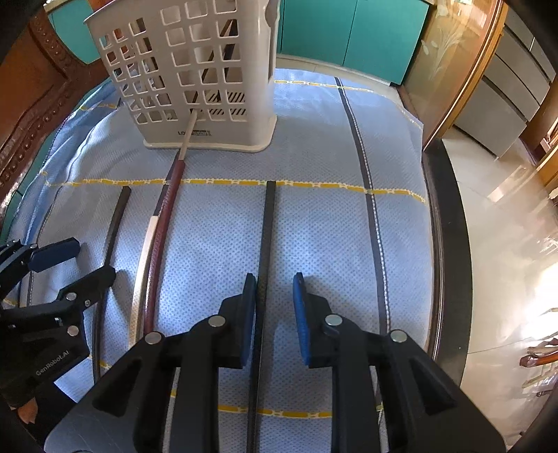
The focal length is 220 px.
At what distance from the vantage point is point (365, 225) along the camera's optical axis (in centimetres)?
14.7

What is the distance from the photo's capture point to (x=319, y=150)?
17.8 centimetres

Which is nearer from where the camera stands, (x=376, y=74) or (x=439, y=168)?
(x=439, y=168)

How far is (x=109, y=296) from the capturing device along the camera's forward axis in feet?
0.393

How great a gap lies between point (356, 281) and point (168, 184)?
163mm

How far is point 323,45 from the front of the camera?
39.11 inches

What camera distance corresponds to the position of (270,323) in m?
0.119

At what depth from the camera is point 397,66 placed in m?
0.947

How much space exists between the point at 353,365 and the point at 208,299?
9.8 cm

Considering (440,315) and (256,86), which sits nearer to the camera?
(256,86)

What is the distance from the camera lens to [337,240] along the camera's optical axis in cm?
14.2

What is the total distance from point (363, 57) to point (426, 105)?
0.563 meters

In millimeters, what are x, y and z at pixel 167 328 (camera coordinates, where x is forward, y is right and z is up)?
(115, -70, -66)

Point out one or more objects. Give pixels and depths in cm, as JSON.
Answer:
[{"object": "white lattice utensil basket", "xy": [195, 73], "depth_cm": 11.2}, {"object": "blue cloth", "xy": [331, 209], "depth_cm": 15.2}]

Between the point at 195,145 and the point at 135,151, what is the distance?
0.072 m

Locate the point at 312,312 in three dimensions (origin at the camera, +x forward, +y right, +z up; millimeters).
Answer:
(86, 15, -37)

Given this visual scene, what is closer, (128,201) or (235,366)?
(235,366)

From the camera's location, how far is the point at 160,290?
125 mm
